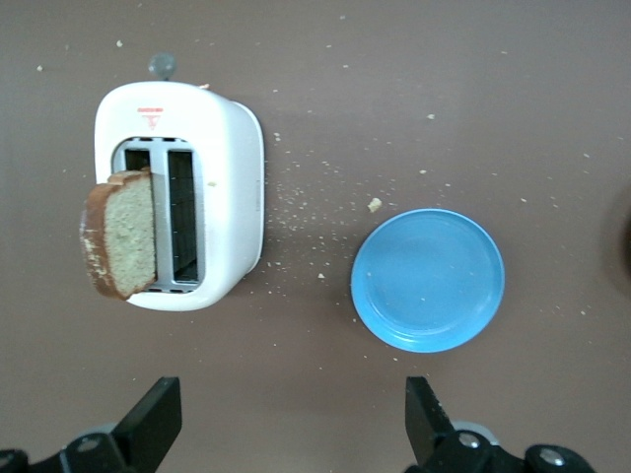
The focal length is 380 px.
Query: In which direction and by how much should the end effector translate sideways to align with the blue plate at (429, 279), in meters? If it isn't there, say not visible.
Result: Estimate: 0.160 m right.
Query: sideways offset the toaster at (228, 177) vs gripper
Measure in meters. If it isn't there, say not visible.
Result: Close to 0.075 m left.
